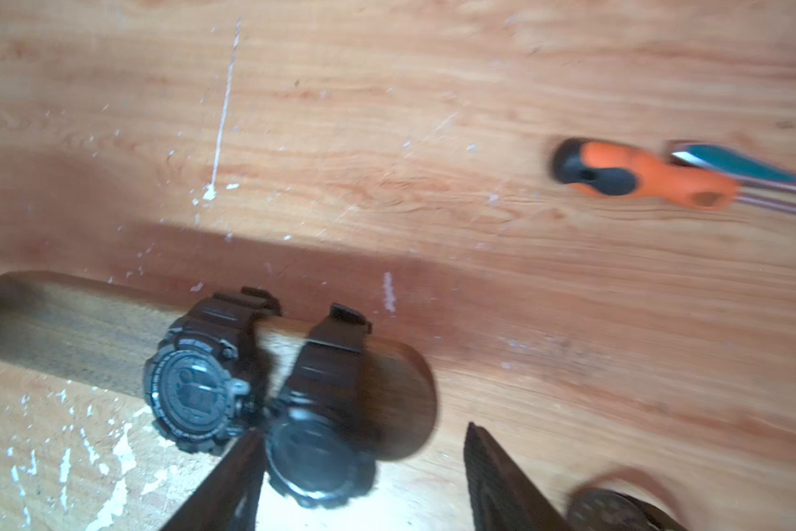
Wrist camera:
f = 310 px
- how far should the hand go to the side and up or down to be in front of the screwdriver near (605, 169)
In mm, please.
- 155 mm right; 49 mm up
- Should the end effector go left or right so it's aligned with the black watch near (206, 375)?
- left
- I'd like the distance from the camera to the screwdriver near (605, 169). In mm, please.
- 205 mm
